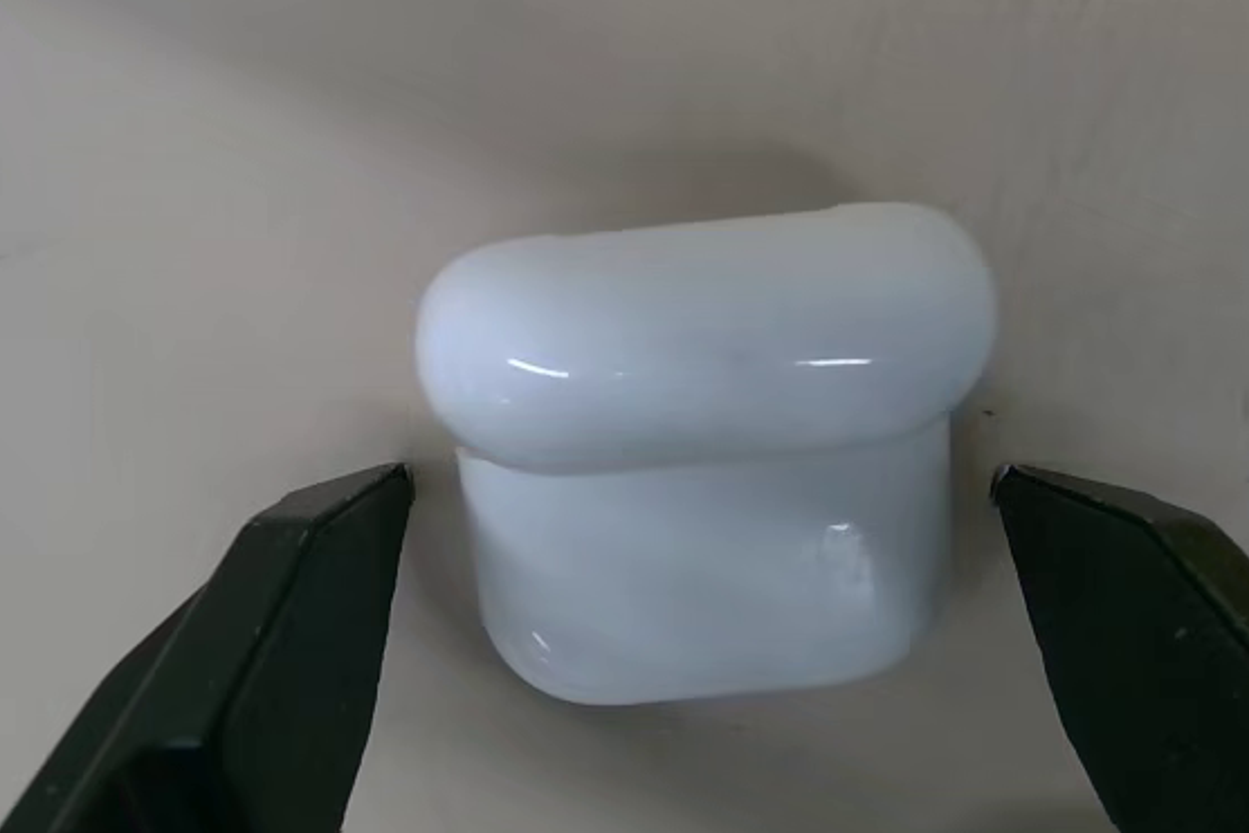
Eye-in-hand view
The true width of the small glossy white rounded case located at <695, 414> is 1.8 in.
